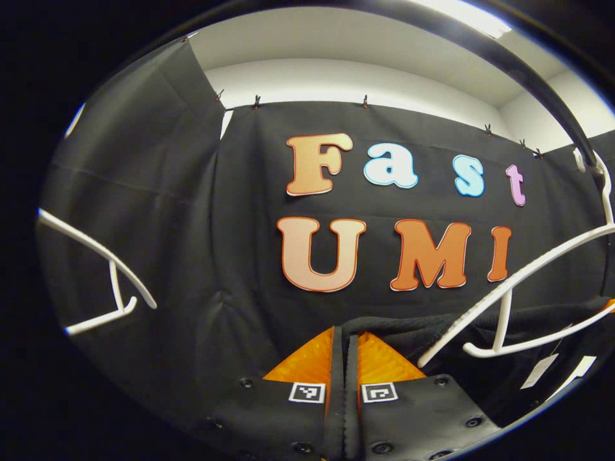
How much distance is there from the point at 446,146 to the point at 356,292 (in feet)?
2.75

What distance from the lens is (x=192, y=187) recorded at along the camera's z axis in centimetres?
67.7

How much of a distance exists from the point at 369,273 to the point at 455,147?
771 millimetres

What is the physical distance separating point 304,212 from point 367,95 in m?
0.86

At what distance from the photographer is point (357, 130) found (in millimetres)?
783

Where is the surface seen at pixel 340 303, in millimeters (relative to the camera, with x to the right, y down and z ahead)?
(114, 305, 706)

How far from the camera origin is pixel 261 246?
802 mm

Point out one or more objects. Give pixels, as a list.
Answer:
- black rail (530, 70)
- white hanger (537, 281)
- black garment (442, 323)

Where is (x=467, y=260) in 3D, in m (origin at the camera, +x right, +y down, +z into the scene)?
(0.629, 0.136, 0.626)

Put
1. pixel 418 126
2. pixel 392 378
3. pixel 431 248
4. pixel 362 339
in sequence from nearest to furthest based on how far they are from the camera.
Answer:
pixel 392 378 → pixel 362 339 → pixel 431 248 → pixel 418 126

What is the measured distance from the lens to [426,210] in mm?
669

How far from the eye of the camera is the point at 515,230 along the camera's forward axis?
57.3cm

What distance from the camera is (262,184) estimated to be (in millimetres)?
805

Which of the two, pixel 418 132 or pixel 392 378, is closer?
pixel 392 378

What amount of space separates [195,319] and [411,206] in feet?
3.03

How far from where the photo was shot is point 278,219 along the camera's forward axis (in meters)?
0.77

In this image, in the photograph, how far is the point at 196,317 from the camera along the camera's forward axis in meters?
0.61

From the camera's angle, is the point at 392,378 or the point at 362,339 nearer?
the point at 392,378
